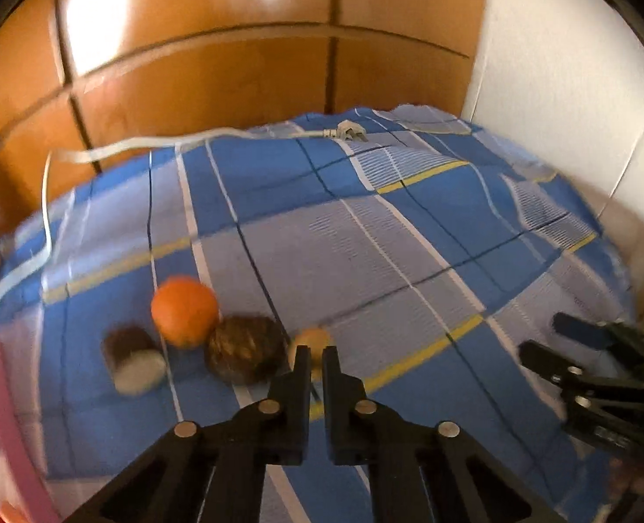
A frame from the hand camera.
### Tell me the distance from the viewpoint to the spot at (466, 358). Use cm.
Roughly 14.8 centimetres.

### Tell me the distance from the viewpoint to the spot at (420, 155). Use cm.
Roughly 26.9 centimetres.

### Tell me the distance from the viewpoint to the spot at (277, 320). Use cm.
Roughly 16.3 centimetres.

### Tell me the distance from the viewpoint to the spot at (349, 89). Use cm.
Roughly 40.1 centimetres.

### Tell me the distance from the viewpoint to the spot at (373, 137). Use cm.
Roughly 35.1 centimetres.

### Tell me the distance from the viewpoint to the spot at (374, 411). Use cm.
Roughly 6.8 centimetres.

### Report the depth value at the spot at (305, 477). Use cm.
Roughly 10.0 centimetres.

